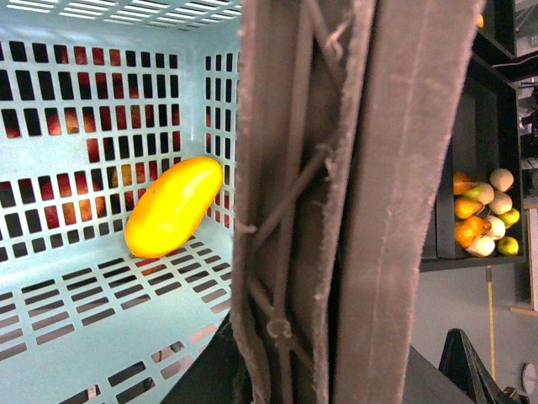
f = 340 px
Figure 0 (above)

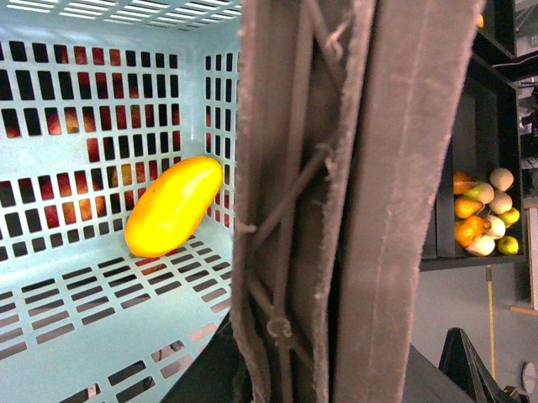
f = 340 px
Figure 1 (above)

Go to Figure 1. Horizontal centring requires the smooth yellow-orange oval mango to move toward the right.
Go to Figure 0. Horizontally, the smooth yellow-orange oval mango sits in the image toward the left.
